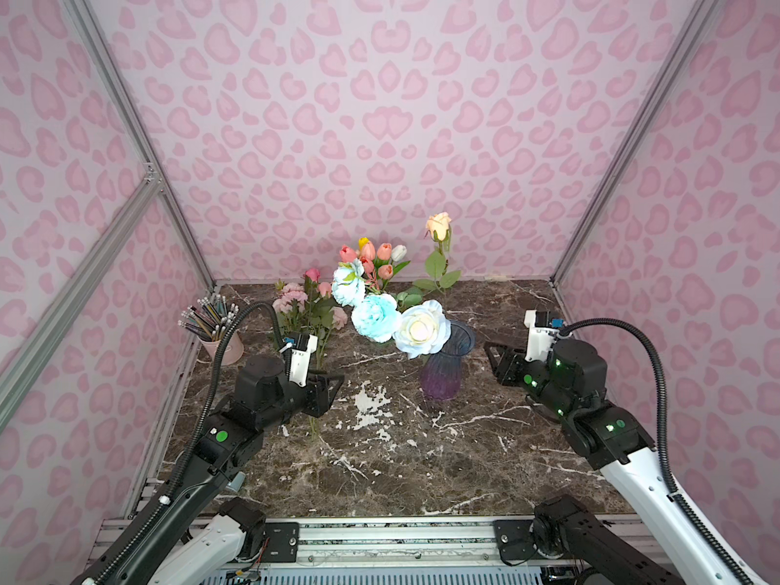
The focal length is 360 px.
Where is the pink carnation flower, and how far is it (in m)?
(294, 291), 1.079 m
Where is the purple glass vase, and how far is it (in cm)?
(443, 388), 95.7 cm
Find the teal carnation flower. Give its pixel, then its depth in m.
(377, 315), 0.554 m
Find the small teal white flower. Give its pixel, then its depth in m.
(348, 284), 0.524 m
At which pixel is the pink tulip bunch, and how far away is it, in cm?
(380, 264), 83.3 cm
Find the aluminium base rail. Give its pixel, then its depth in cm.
(272, 552), 74.0 cm
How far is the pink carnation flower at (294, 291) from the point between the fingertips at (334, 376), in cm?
42.6
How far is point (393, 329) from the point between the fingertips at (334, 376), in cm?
21.4
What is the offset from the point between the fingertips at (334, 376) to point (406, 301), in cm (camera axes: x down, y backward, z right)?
-14.6, 12.0, 12.9
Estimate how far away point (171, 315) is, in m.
1.06
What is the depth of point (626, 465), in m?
0.47
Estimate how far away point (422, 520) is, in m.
0.79
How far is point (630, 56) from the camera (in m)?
0.78
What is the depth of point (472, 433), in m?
0.90
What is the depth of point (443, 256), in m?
0.77
